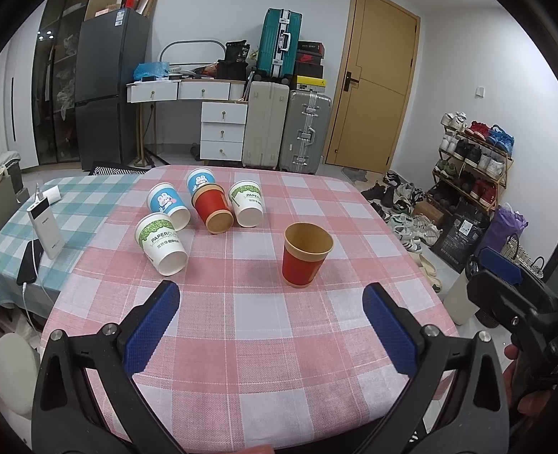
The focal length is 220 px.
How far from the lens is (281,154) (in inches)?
69.44

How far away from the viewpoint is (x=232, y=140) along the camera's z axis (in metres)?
1.637

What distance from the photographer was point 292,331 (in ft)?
0.917

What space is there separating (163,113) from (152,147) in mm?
380

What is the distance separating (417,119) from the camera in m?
2.022

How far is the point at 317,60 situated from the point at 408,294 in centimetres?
188.2

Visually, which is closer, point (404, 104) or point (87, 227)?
point (87, 227)

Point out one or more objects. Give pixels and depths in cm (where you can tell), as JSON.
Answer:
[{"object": "phone", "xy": [28, 260]}, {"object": "pink checked tablecloth", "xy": [262, 334], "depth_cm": 27.0}, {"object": "fridge", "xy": [107, 86], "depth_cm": 107.4}, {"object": "rack", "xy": [480, 173]}, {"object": "white power bank", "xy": [46, 226]}]

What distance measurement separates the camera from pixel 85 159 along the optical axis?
136.3cm

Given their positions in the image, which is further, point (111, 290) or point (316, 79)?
point (316, 79)

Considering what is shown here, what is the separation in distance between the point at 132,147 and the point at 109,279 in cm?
189.9

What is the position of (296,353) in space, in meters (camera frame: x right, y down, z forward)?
(0.023, 0.165, 0.252)

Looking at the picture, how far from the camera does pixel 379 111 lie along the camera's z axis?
6.923 feet

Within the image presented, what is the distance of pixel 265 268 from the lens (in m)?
0.372

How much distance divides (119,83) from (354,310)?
2.018 metres

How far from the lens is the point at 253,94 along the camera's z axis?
4.693 feet

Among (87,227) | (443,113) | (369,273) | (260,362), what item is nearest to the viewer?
(260,362)

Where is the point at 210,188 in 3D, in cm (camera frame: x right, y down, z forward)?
(-13.8, -7.8, 42.7)
